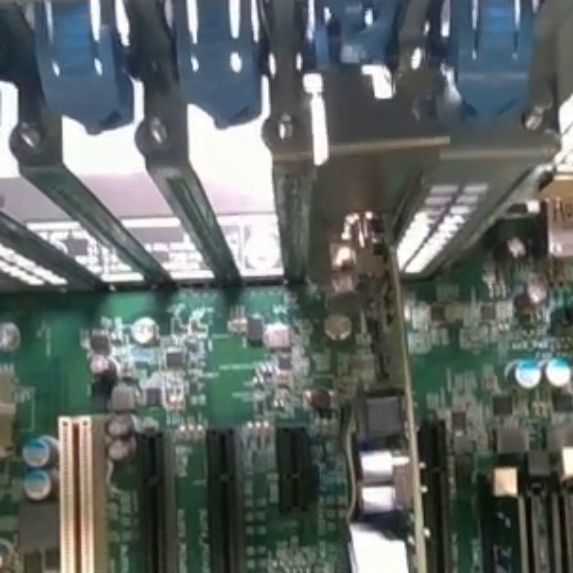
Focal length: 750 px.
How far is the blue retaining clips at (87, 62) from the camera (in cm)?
11.1
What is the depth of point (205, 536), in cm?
22.0
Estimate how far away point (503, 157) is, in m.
0.12
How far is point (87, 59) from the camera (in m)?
0.11
